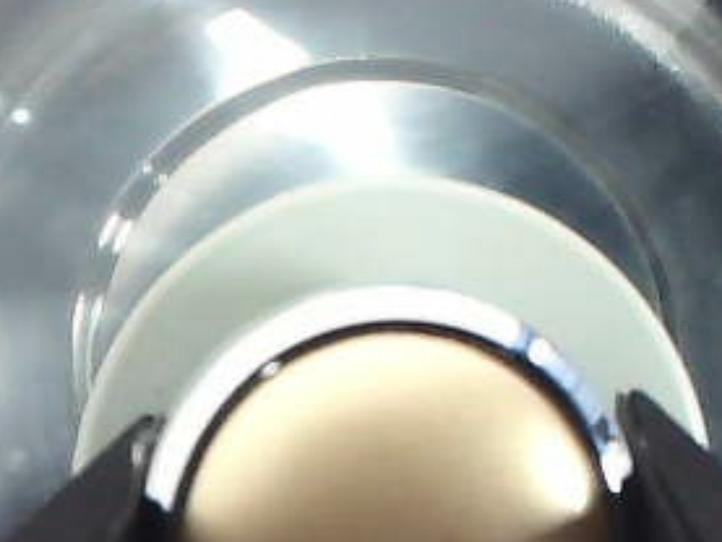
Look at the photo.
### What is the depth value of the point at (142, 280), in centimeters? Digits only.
27.8

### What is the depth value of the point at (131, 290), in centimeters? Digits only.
27.9

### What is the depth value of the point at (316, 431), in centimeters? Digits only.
11.1

